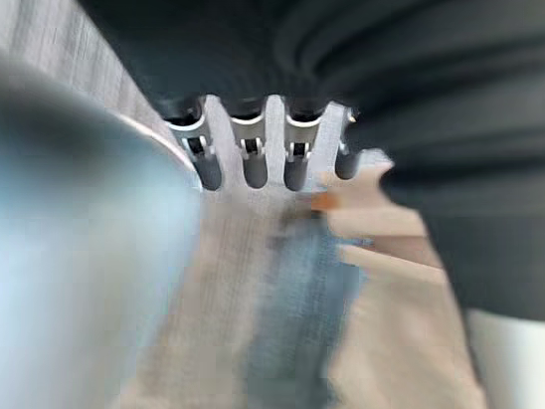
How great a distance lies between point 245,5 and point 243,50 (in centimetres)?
1.2

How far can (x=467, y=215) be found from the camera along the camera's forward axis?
69 mm

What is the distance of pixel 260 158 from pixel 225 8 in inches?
4.50

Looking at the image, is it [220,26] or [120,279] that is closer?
[220,26]

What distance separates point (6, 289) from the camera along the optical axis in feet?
0.411

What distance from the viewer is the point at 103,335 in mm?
172

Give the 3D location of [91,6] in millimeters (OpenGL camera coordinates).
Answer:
(-39, 43, -67)

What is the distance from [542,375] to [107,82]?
2.241 feet

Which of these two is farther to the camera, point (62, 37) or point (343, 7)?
point (62, 37)

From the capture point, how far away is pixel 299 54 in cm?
7.1

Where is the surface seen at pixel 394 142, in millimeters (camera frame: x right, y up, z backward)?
(28, 14, -70)

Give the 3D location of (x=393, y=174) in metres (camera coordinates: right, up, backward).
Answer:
(0.033, 0.008, -0.082)

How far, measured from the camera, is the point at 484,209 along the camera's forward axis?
6.5 centimetres

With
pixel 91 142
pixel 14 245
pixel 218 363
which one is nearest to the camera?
pixel 14 245

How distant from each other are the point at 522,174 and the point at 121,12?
0.295 ft

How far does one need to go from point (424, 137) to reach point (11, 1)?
29.55 inches

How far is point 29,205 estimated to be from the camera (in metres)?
0.136

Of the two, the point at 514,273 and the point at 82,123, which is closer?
the point at 514,273

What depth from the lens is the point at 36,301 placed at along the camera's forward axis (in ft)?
0.442

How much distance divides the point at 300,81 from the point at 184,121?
59 millimetres

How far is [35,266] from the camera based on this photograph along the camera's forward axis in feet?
0.441

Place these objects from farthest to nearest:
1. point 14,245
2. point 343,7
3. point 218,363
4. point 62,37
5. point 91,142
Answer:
point 218,363
point 62,37
point 91,142
point 14,245
point 343,7

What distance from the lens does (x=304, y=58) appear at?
72 millimetres
